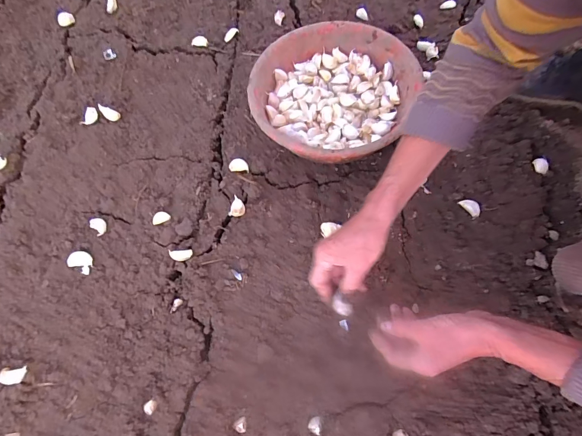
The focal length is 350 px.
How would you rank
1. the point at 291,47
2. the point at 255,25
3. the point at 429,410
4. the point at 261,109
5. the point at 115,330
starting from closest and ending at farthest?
the point at 429,410 → the point at 115,330 → the point at 261,109 → the point at 291,47 → the point at 255,25

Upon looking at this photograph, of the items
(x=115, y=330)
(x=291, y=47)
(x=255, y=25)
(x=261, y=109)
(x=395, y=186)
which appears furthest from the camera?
(x=255, y=25)

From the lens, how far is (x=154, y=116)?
2.206 feet

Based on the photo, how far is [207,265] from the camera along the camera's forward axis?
0.547 metres

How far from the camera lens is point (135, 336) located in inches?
19.87

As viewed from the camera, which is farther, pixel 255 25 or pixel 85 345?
pixel 255 25

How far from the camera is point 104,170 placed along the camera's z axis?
620 millimetres

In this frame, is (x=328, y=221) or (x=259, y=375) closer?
(x=259, y=375)

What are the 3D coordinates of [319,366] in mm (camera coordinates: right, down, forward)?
(41, 211, 493)

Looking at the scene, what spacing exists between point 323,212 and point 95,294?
38.2 centimetres

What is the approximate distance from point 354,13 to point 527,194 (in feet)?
1.783

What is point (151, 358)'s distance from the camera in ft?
1.606

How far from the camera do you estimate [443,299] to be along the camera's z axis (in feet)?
1.749

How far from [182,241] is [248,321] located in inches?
6.57

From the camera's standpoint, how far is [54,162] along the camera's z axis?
63.1 centimetres

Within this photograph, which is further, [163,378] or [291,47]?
[291,47]

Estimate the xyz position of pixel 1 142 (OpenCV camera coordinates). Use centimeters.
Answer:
(-53.1, -13.9, 63.9)

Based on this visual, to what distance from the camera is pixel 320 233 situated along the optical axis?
1.911 ft

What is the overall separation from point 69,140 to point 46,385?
42.0cm

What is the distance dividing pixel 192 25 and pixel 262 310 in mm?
650

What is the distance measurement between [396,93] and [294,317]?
1.424 ft

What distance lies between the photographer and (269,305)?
1.747 ft

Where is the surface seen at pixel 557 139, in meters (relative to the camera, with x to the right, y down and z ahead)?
(0.442, -0.130, 0.579)
